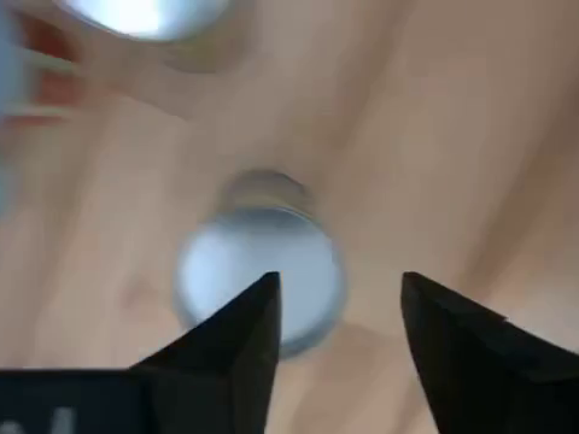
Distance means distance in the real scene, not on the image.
Can you estimate how far pixel (256,285) is from pixel (504,201)? A rough figure will do. -> 219 millimetres
Checking: how far is pixel (416,109) from my camera right now? A rough figure will do. -> 234 millimetres
which one is more distant pixel (451,358) or pixel (504,201) -> pixel (504,201)
Pixel (256,285) and pixel (519,293): which one is nearer to the camera? -> pixel (256,285)
How much distance separates the camera from pixel (368,28)? A rough figure will do. -> 222 millimetres
